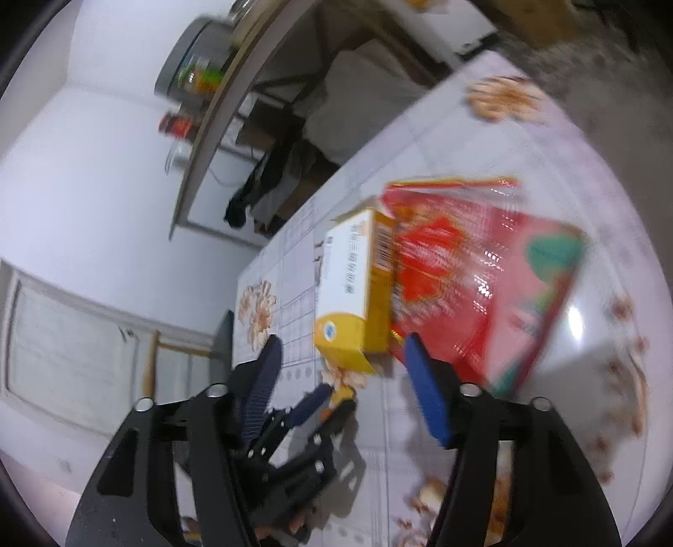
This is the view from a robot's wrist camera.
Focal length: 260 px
Q1. In this picture, how far from the camera is the point at (184, 240)? Answer in a sentence.
A1. The distance between the lens and the point at (184, 240) is 54.9 inches.

Q2. How far away from the viewer does the point at (414, 439) sit? Answer in a sentence.
A2. The photo places the point at (414, 439) at a depth of 6.5 inches.

Q3. Estimate the real-world distance between the point at (245, 324) and the point at (463, 316). Answer in a sentence.
A3. The point at (245, 324) and the point at (463, 316) are 18.6 inches apart.

Q4. From the camera's point of view, is the point at (245, 324) more than 40 inches away?
A4. no

Q5. How far does the camera sit from the point at (533, 248)? Answer in a sentence.
A5. The point at (533, 248) appears at a camera distance of 5.1 inches.

Q6. Please report the distance between the lens and the point at (463, 316). Answer in a sentence.
A6. The camera sees the point at (463, 316) at a depth of 6.2 inches.

Q7. Find the depth of the point at (502, 283). Answer in a sentence.
A7. The point at (502, 283) lies at roughly 5.6 inches from the camera.

Q8. need distance the point at (533, 248) to the point at (502, 283)
Answer in a sentence.
A8. The 3D distance between the point at (533, 248) and the point at (502, 283) comes to 1.2 inches.

